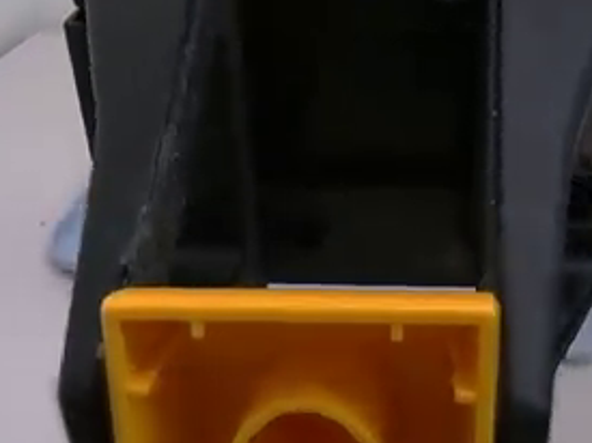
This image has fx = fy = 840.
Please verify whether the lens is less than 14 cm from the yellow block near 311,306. yep
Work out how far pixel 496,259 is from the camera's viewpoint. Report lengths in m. 0.076
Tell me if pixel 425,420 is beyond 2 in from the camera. yep
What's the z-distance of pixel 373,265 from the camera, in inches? 5.8
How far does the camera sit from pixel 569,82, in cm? 8.9
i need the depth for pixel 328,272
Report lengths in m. 0.148
